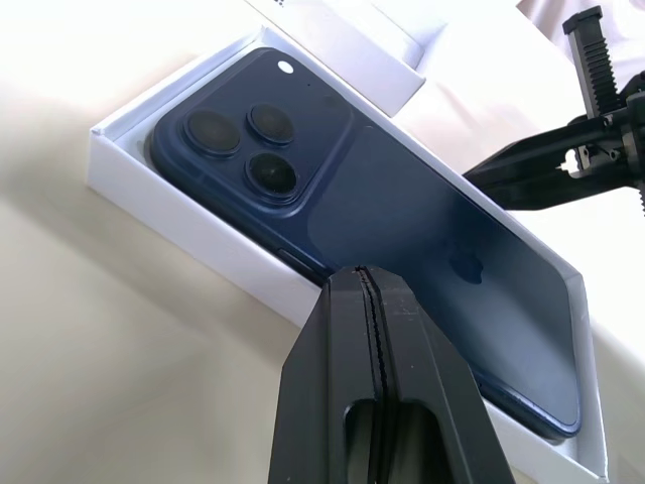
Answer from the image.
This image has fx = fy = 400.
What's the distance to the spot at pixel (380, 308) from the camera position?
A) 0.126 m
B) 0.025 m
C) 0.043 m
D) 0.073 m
D
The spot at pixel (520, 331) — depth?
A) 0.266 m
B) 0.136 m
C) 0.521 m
B
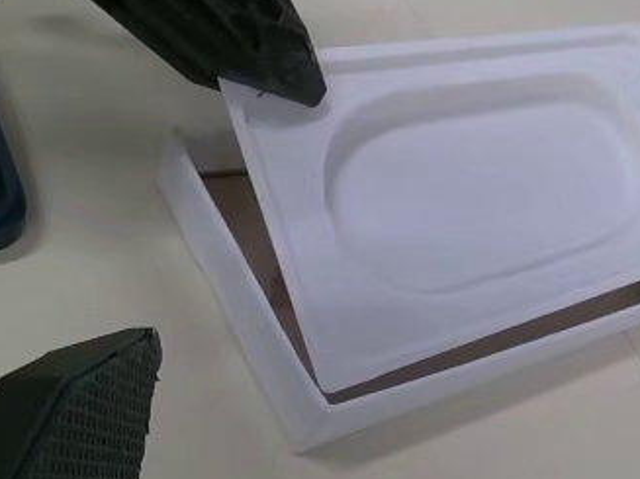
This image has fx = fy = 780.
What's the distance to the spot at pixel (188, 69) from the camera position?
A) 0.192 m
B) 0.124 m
A
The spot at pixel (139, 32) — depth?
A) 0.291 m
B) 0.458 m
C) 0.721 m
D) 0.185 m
D
